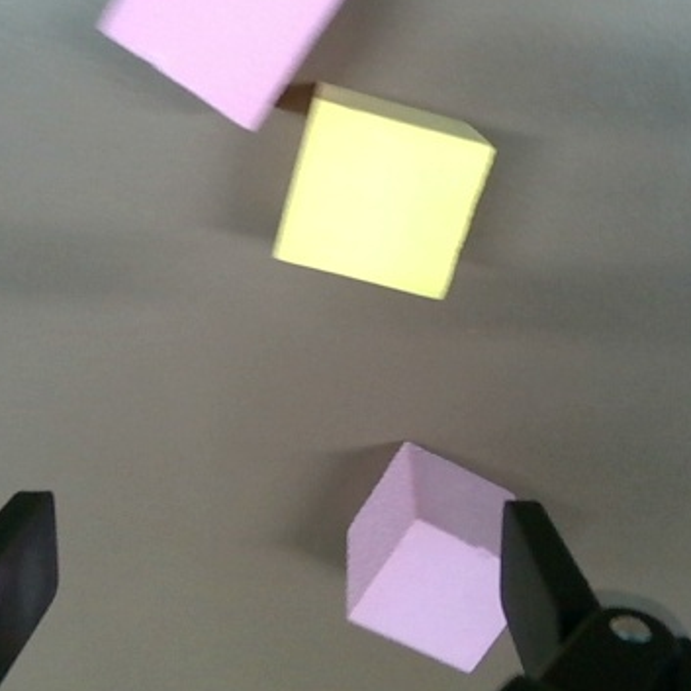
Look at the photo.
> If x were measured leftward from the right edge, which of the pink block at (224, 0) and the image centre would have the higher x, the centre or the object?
the object
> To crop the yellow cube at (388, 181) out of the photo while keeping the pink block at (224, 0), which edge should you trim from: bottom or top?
bottom
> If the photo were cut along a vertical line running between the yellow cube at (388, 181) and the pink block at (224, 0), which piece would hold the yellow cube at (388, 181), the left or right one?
right
